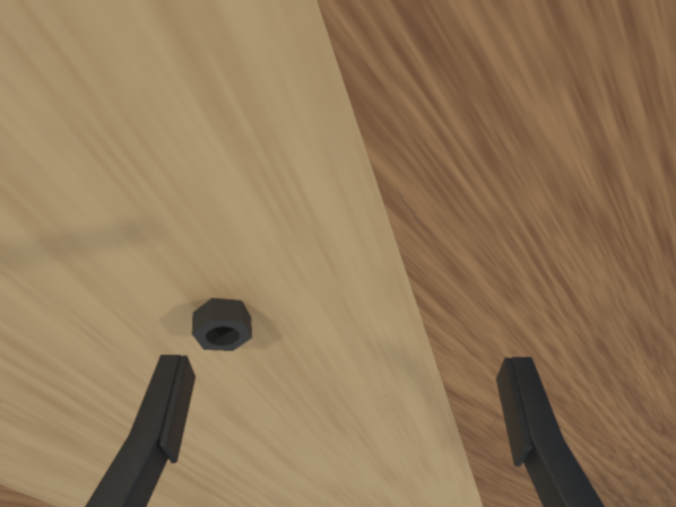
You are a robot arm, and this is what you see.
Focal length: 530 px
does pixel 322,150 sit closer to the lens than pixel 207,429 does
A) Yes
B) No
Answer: A
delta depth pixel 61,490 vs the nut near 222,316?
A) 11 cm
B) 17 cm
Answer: A
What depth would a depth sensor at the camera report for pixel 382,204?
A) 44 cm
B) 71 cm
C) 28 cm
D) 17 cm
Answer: D
